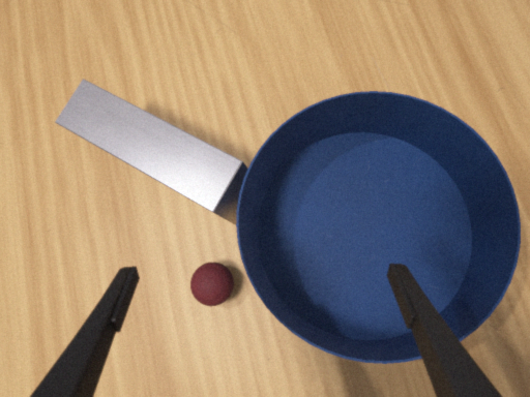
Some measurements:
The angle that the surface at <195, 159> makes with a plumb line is 90°.
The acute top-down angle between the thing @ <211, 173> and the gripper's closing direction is 31°.
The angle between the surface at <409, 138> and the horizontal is 88°.
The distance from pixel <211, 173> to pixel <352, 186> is 11.5 cm.
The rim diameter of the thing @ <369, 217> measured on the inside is 15.8 cm.
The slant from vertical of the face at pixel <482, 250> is 0°.
